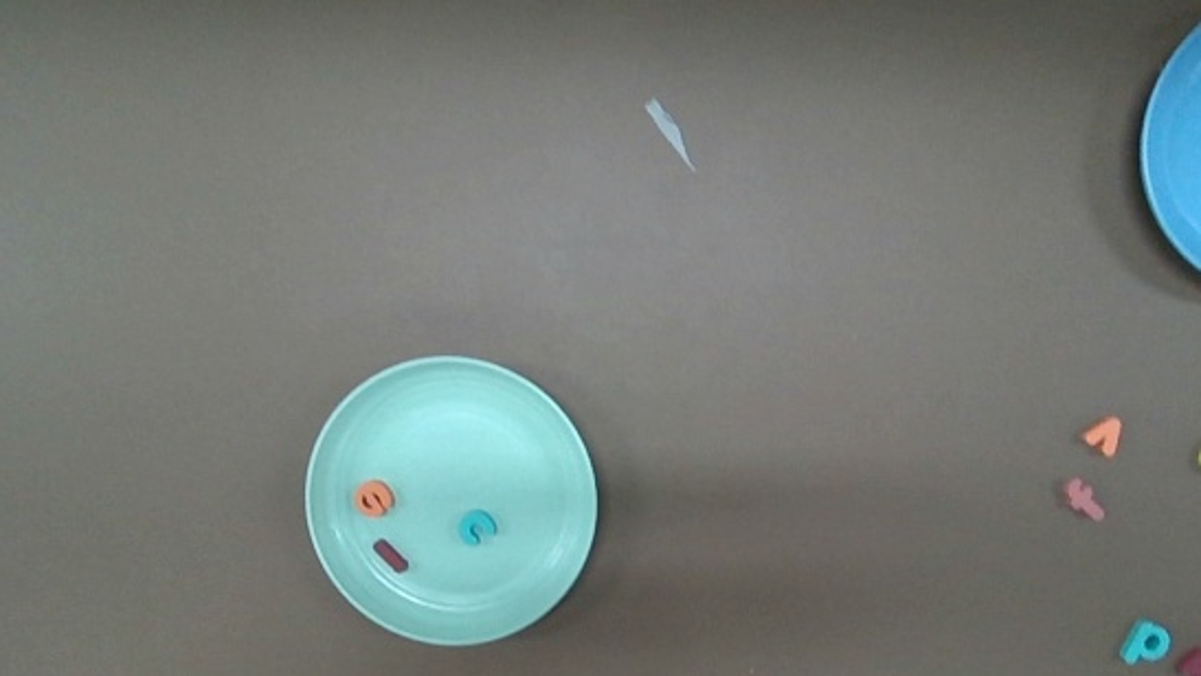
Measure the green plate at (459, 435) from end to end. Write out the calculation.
True size ~ 19.7 cm
Edge pixels: (306, 501), (596, 501)
Size in the image = 596 - 306 = 290 px
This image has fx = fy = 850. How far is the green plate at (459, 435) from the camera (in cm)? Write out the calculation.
Depth = focal length * true size / size in the image = 850 * 19.7 / 290 = 57.7 cm
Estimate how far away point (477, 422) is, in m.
0.587
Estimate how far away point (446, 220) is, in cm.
58.0
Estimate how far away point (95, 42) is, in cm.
57.5
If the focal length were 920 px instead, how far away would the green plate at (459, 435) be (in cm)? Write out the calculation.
Depth = focal length * true size / size in the image = 920 * 19.7 / 290 = 62.5 cm
